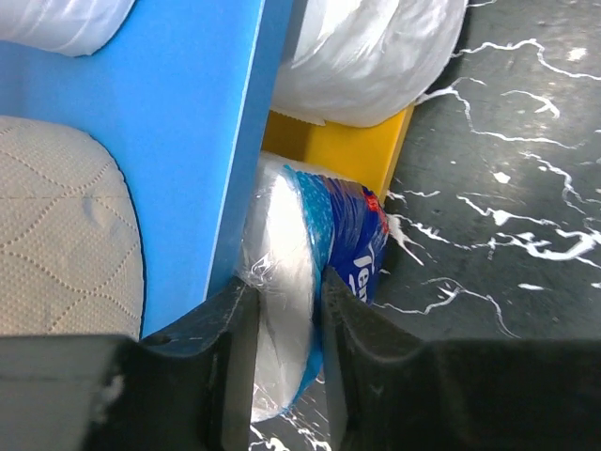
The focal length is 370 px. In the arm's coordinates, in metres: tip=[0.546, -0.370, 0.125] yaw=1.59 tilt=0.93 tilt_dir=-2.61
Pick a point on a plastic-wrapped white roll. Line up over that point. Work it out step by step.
Plastic-wrapped white roll: pixel (68, 27)
Where the gripper would land: (380, 245)
Gap right in the picture ≈ -0.047 m
Gap up in the picture ≈ 0.087 m
Picture right, in the arm's axes = (cos(yaw), sin(yaw)) = (cos(1.59), sin(1.59)) = (-0.019, 1.000)
Picture up, in the arm's axes = (-sin(yaw), cos(yaw)) = (-1.000, -0.019)
Move = gap right · picture right + gap up · picture up = -0.047 · (-0.019, 1.000) + 0.087 · (-1.000, -0.019) = (-0.086, -0.049) m
Goal = tip + move = (0.546, -0.370) + (-0.086, -0.049) = (0.460, -0.419) m
Length of the move = √((-0.086)² + (-0.049)²) = 0.099 m
Lined up to begin with (within 0.02 m)? 0.099 ≥ 0.02, so no
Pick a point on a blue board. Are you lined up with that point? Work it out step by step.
Blue board: pixel (174, 96)
Where the gripper would land: (380, 245)
Gap right in the picture ≈ -0.015 m
Gap up in the picture ≈ 0.063 m
Picture right, in the arm's axes = (cos(yaw), sin(yaw)) = (cos(1.59), sin(1.59)) = (-0.019, 1.000)
Picture up, in the arm's axes = (-sin(yaw), cos(yaw)) = (-1.000, -0.019)
Move = gap right · picture right + gap up · picture up = -0.015 · (-0.019, 1.000) + 0.063 · (-1.000, -0.019) = (-0.063, -0.016) m
Goal = tip + move = (0.546, -0.370) + (-0.063, -0.016) = (0.483, -0.386) m
Length of the move = √((-0.063)² + (-0.016)²) = 0.065 m
Lined up (within 0.02 m)? 0.065 ≥ 0.02, so no
